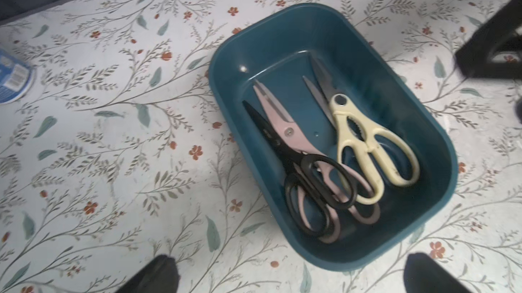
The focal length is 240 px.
- gripper tip distance to the black-handled scissors at 301,167: 157 millimetres
